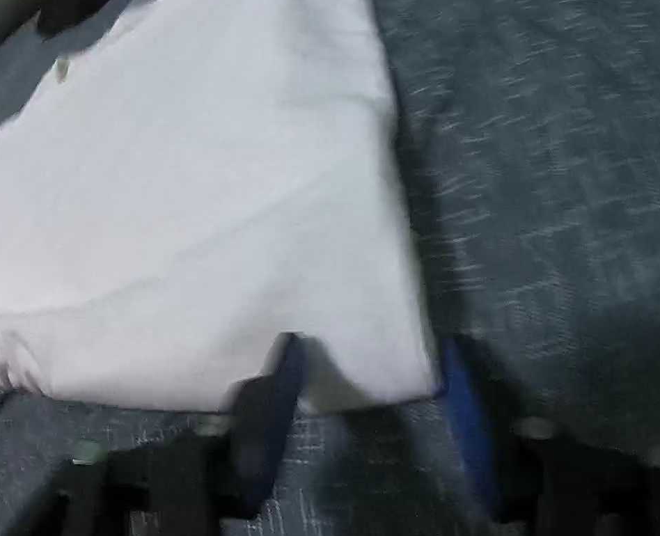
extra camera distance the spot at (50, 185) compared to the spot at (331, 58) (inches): 3
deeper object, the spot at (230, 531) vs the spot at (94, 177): spot at (94, 177)
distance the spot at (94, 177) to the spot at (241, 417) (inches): 9
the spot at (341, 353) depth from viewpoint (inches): 5
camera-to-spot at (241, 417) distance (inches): 3
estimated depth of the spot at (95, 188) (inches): 9
